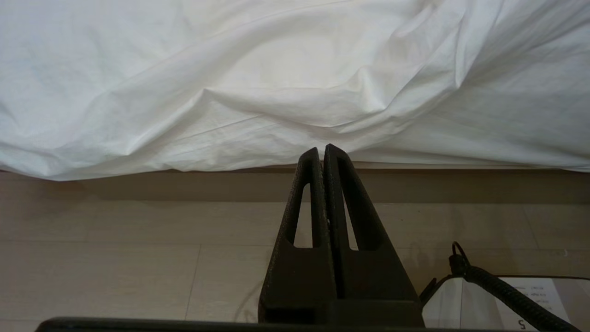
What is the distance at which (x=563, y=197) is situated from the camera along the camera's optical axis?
847 mm

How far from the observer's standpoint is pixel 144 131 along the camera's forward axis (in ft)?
1.154

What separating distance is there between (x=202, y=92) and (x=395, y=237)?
0.671m

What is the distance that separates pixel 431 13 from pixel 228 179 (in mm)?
748

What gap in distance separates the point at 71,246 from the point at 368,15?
0.965 metres

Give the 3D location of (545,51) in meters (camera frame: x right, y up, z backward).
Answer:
(0.307, 0.146, -0.364)

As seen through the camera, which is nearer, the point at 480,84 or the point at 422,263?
the point at 480,84

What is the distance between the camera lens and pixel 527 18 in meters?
0.322

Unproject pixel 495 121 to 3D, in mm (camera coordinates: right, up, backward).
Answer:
(296, 71, -438)

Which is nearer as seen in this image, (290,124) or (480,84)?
(290,124)

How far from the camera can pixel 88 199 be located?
0.923 metres

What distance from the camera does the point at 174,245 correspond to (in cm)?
83.0

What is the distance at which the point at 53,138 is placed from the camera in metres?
0.329

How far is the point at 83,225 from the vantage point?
34.55 inches

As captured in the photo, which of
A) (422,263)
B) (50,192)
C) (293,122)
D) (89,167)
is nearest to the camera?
(293,122)

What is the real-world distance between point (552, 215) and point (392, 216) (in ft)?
1.456

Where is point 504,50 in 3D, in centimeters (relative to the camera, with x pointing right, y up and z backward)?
(25.6, 14.6, -36.1)

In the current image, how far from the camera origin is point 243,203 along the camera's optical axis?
2.923ft

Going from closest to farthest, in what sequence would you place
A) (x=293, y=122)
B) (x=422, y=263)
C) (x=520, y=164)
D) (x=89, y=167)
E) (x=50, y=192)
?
1. (x=293, y=122)
2. (x=89, y=167)
3. (x=520, y=164)
4. (x=422, y=263)
5. (x=50, y=192)

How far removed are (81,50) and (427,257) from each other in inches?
32.91

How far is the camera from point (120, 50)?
0.364m

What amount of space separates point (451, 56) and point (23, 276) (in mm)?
1100

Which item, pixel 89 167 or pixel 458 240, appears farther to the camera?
pixel 458 240
